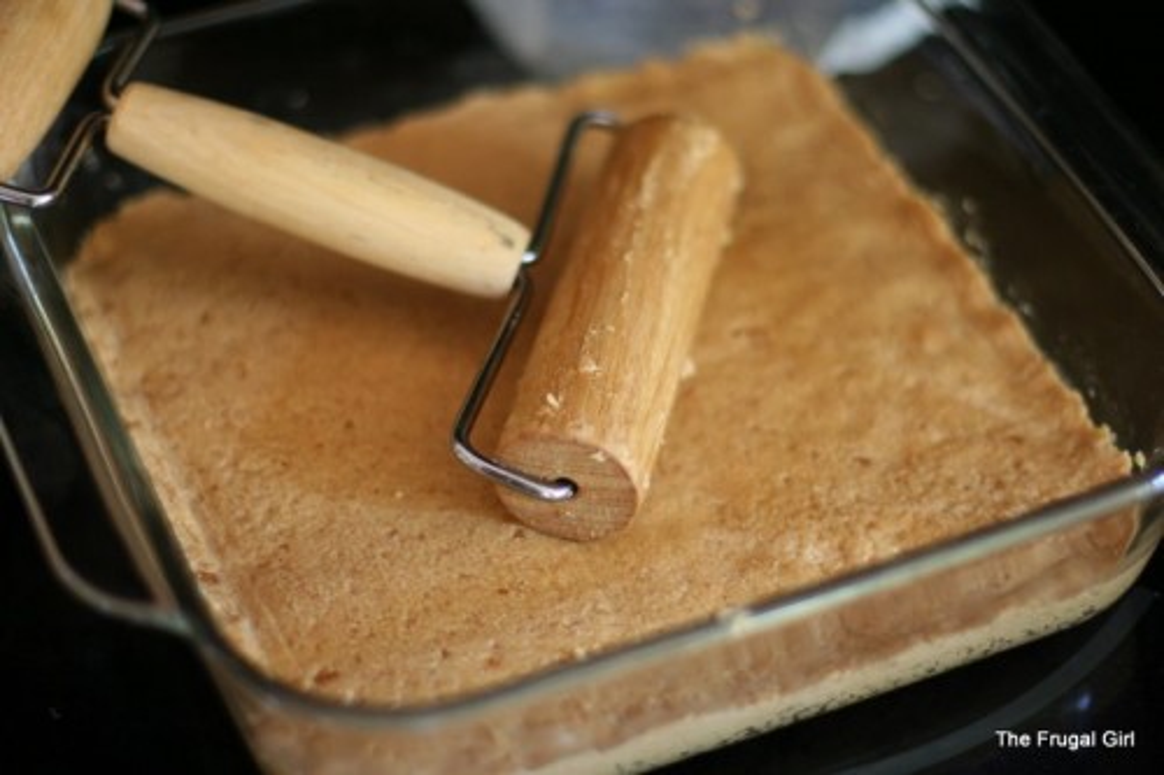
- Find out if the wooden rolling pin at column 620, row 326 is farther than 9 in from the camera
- Yes.
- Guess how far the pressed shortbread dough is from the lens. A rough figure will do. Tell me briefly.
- About 22 in.
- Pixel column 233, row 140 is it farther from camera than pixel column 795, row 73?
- No.
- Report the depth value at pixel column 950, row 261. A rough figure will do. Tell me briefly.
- 24 in.
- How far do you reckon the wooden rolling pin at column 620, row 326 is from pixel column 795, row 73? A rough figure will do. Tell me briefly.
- Around 6 in, point to point.
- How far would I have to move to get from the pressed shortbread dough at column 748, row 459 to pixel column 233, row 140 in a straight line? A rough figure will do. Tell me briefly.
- Around 5 in, point to point.
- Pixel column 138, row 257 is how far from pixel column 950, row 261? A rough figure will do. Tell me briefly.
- Around 8 in.
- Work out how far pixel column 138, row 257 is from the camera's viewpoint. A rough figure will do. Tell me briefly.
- Maybe 24 in.
